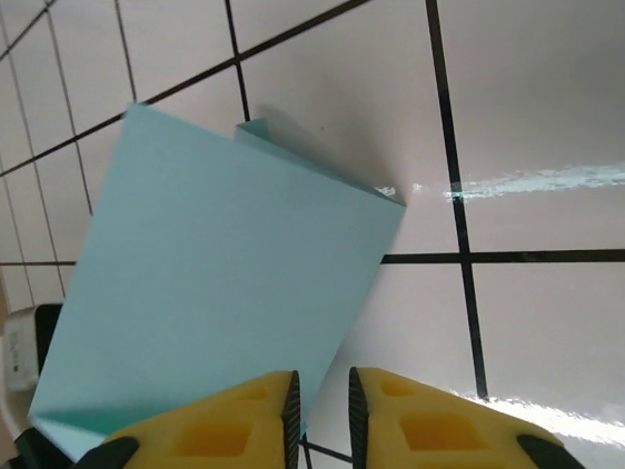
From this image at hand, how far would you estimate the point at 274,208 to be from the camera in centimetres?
15.0

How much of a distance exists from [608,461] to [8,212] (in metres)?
0.568

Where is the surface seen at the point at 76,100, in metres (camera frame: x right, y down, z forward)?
(-0.179, -0.101, 0.330)

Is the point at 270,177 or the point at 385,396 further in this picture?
the point at 270,177

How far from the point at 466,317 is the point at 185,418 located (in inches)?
4.71

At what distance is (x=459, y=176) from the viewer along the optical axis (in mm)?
152

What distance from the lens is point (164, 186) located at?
0.447 feet

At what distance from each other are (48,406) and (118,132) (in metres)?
0.205

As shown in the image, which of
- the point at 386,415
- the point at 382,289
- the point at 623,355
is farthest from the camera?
the point at 382,289

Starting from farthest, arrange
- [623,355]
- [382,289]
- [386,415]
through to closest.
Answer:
[382,289] → [623,355] → [386,415]

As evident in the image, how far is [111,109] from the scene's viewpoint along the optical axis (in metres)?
0.298

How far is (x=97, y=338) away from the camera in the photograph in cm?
14.3

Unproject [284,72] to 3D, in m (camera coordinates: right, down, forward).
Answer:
(-0.013, -0.072, 0.194)

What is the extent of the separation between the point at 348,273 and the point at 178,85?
0.505 feet

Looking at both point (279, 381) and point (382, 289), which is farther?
point (382, 289)

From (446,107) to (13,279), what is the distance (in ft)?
1.841

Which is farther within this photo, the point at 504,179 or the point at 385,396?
the point at 504,179

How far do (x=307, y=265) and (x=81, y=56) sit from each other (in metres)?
0.262

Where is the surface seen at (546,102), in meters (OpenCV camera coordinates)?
(0.071, -0.040, 0.131)

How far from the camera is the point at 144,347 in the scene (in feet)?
0.489

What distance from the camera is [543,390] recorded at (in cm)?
14.8

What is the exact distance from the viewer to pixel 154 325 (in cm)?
14.8

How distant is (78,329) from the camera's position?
0.141 meters
